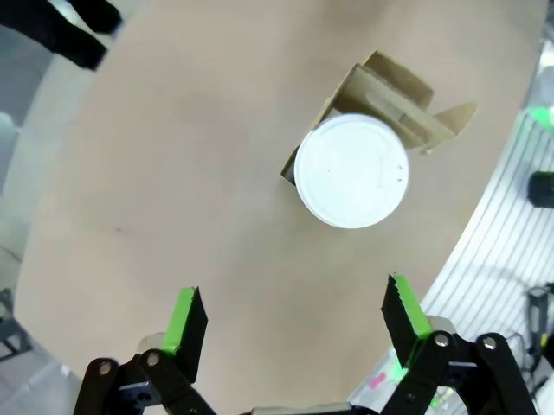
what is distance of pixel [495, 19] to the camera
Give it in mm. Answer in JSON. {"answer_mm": 366}
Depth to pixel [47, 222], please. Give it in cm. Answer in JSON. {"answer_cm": 43.7}
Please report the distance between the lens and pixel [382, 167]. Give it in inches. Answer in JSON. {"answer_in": 8.7}
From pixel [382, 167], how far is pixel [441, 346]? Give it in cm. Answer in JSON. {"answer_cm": 15.9}
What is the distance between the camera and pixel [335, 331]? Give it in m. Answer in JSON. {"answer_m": 0.422}
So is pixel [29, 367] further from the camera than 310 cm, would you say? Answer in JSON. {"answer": false}
